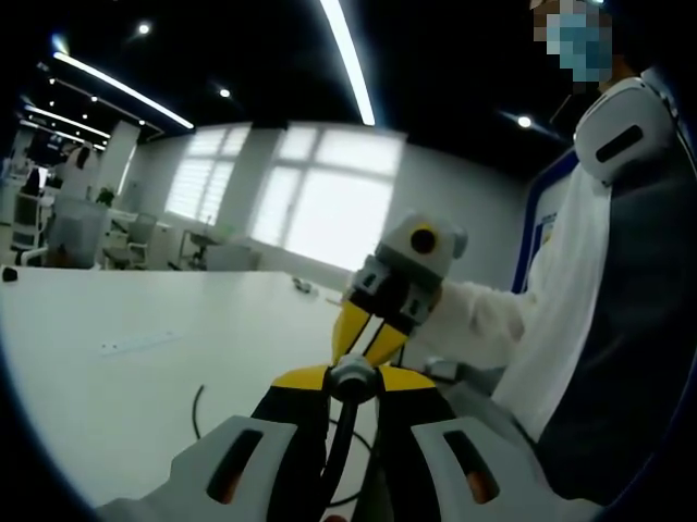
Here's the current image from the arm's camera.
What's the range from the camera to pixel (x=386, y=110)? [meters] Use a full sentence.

The depth of pixel (x=386, y=110) is 2.072 meters.

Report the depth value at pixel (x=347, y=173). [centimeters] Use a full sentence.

From the lens, pixel (x=347, y=173) is about 241.5 centimeters away.

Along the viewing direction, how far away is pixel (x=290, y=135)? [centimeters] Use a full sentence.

Seen from the camera, pixel (x=290, y=135) lies at a depth of 255.9 centimeters.

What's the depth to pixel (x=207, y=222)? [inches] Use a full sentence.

Measured from the camera, pixel (x=207, y=222) is 110.4 inches away.

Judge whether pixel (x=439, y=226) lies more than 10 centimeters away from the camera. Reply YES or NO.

YES

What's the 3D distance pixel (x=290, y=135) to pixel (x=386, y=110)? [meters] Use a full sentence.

Pixel (x=290, y=135) and pixel (x=386, y=110) are 1.254 meters apart.

